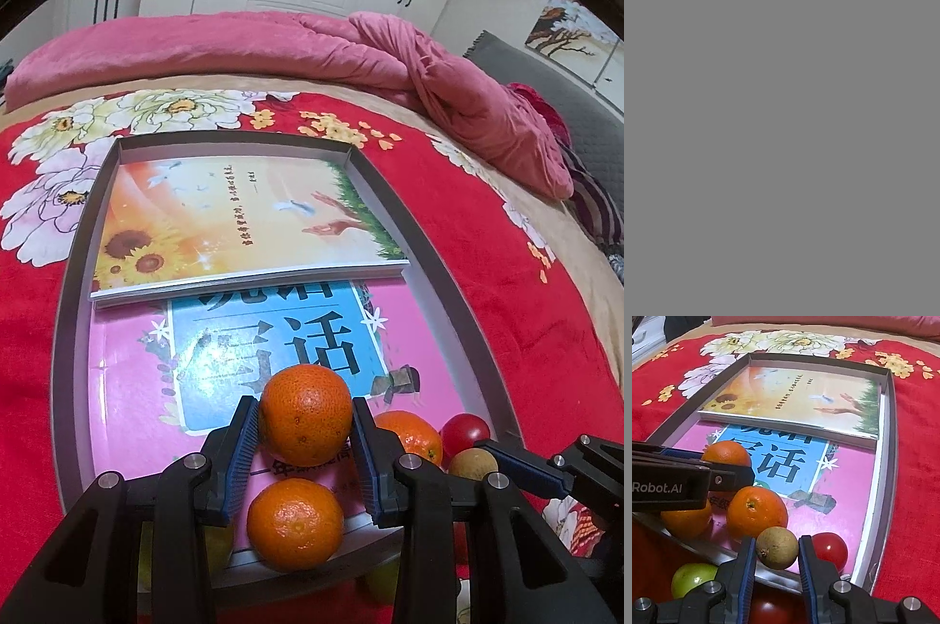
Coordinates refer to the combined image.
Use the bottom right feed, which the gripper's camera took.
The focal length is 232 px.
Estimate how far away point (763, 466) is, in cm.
20.8
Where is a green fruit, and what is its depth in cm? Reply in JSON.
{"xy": [693, 579], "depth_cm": 11.4}
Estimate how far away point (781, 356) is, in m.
0.322
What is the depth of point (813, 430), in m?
0.225
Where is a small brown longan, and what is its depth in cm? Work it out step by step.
Location: (777, 546)
Edges: (777, 526), (777, 570)
Size in the image = 570 - 526 = 44 px
True size ≈ 2.2 cm
Distance from the camera = focal length · true size / size in the image = 232 · 2.2 / 44 = 11.6 cm
